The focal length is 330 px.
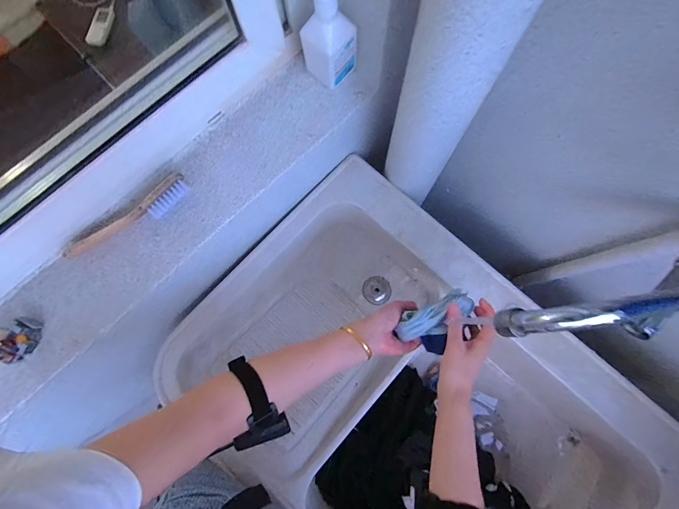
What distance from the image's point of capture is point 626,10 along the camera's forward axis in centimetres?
32.5

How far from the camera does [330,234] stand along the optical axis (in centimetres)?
75.5

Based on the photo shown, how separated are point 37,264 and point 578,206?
840mm

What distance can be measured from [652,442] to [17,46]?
201.2cm

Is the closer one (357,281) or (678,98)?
(678,98)

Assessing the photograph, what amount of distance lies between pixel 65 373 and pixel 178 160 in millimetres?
366

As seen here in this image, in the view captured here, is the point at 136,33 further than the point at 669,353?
Yes

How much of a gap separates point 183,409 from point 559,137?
0.589 metres

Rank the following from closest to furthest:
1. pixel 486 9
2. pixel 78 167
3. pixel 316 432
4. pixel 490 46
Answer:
pixel 486 9
pixel 490 46
pixel 78 167
pixel 316 432

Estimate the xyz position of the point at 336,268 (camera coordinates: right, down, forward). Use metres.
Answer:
(-0.006, 0.033, 0.754)

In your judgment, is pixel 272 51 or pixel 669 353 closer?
pixel 272 51

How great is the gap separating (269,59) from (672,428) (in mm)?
889

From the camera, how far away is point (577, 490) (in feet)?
2.179

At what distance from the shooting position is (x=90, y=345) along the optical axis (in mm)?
503

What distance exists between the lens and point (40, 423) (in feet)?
1.735

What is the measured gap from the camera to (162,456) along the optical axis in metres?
0.290

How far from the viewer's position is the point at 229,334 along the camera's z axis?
67.1cm

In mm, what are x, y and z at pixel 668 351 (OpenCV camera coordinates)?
(697, 206, 710)

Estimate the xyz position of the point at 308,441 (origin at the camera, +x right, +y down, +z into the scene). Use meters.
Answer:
(-0.058, 0.349, 0.624)

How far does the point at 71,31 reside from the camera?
1.171 m

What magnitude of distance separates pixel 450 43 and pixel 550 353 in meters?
0.541

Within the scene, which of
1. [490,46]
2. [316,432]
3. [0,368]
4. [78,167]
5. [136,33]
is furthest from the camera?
[136,33]

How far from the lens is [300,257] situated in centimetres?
73.4
